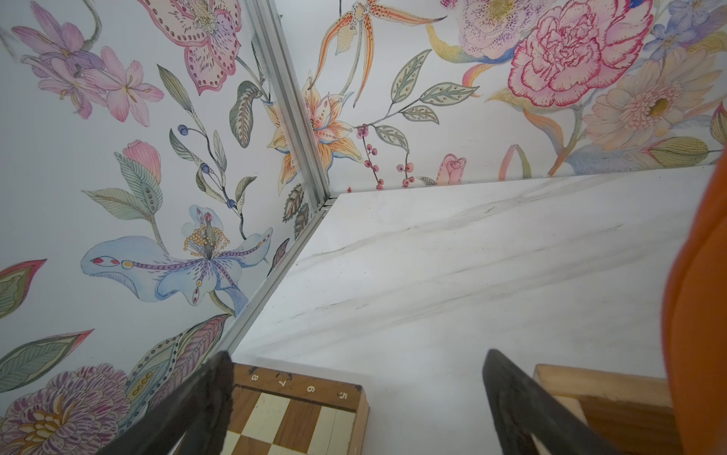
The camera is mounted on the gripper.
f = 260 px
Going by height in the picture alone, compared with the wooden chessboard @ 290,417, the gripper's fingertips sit higher.
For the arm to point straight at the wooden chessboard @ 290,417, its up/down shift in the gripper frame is 9.9 centimeters down.
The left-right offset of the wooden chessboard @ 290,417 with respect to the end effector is 4.6 centimeters left.
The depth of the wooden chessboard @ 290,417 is 17.1 centimeters.
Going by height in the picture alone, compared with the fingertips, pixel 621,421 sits lower.
